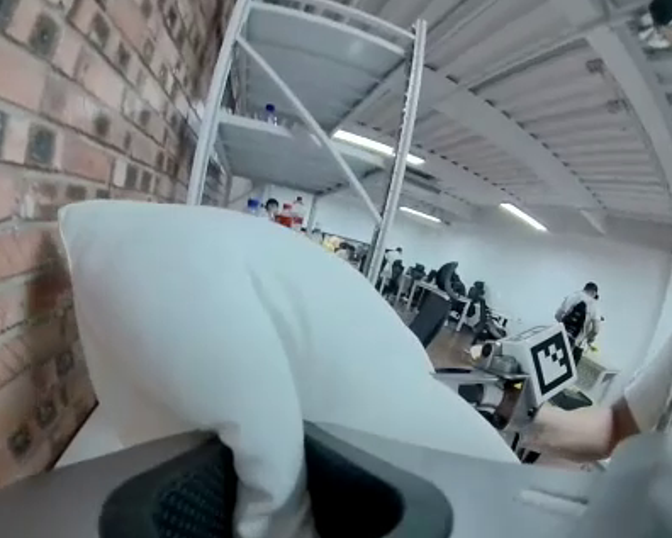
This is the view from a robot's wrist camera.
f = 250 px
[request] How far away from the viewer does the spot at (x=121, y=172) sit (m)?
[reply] roughly 0.35 m
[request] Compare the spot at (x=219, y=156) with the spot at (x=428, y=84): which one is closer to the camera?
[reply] the spot at (x=219, y=156)
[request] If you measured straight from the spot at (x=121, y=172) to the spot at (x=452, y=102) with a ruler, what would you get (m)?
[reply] roughly 2.89 m
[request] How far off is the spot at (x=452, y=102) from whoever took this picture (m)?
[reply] roughly 2.32 m
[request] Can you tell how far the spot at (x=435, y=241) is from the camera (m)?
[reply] roughly 5.26 m
